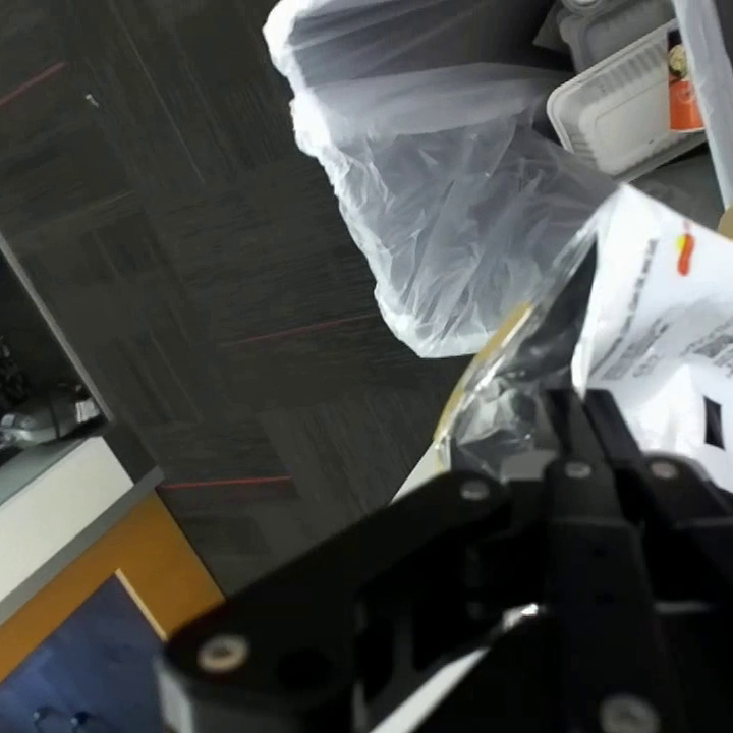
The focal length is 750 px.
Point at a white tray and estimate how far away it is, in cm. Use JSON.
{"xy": [610, 118], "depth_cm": 94.4}
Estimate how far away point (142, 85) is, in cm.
177.6
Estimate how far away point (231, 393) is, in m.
2.258
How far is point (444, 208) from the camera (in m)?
0.815
